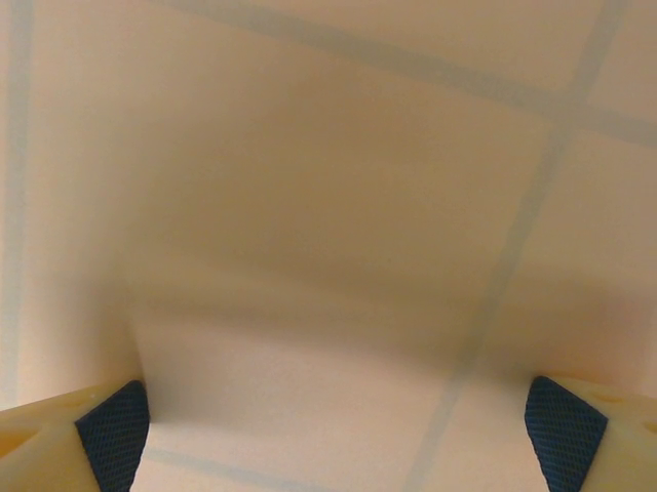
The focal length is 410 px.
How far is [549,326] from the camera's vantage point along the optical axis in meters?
0.087

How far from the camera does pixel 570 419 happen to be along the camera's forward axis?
7.8 cm

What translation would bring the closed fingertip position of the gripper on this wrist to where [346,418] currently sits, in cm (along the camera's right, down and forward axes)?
(0.2, 0.5, 0.2)

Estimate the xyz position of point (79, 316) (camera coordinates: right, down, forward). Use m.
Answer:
(-0.055, 0.014, 0.088)

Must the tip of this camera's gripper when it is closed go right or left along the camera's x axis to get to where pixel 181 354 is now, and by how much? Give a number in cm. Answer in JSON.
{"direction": "left", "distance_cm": 3.5}

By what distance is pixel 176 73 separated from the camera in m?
0.073

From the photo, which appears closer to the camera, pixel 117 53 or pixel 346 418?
pixel 117 53

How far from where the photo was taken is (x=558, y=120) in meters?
0.075

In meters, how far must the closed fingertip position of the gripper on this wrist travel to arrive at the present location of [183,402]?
0.036

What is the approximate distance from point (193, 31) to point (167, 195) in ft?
0.100

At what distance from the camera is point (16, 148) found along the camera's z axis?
0.078 meters

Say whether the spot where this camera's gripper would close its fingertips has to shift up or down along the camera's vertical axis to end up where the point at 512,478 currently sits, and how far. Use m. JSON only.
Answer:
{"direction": "down", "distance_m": 0.022}

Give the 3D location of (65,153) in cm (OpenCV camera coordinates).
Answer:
(-5.1, -1.9, 7.8)

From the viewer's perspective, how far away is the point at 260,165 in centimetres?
7.8

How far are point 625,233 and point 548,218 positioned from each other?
0.016 m

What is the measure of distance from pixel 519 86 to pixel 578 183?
0.022m

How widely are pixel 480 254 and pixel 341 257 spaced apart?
0.093ft

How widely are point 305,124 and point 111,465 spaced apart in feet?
0.254

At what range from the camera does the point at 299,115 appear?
75mm

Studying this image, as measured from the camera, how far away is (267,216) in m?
0.081

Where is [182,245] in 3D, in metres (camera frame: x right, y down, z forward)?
(-0.030, -0.001, 0.083)

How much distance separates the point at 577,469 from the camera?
7.6cm
